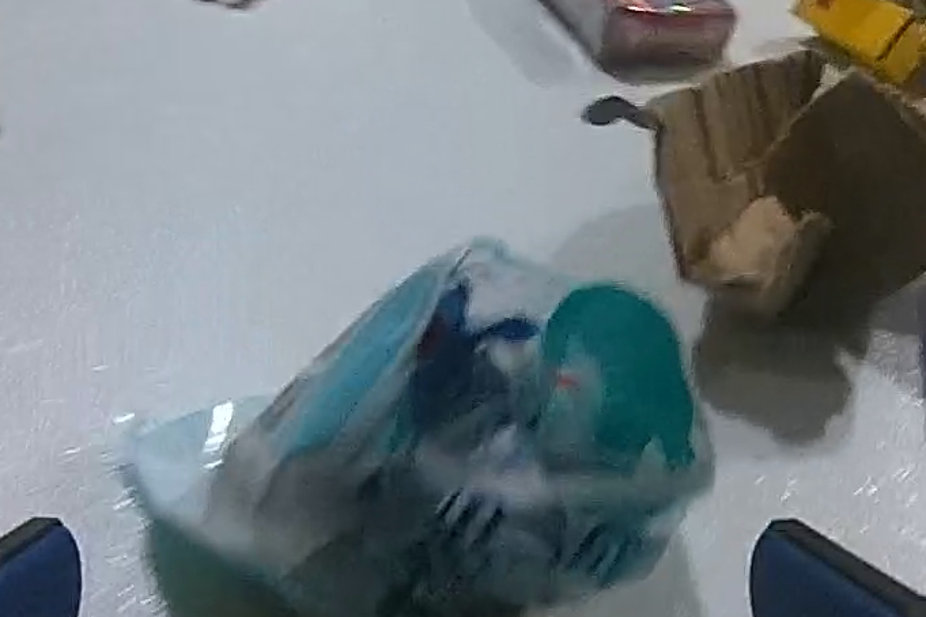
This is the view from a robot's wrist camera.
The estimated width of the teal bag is 7.4cm.
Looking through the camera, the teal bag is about 14.4cm away.
